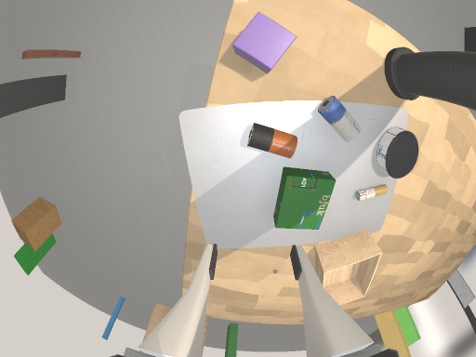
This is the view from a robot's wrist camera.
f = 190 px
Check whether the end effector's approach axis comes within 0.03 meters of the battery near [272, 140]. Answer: No.
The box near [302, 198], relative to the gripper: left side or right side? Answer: My answer: right.
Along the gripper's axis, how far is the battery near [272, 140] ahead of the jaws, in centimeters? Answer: About 14.3 centimeters along the axis.
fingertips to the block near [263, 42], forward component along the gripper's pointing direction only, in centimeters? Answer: The block near [263, 42]: 12.5 centimeters.
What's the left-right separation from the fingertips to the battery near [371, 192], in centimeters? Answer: 21.9 centimeters to the right to line up with the battery near [371, 192].
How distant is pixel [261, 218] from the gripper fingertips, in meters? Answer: I estimate 0.207 meters.
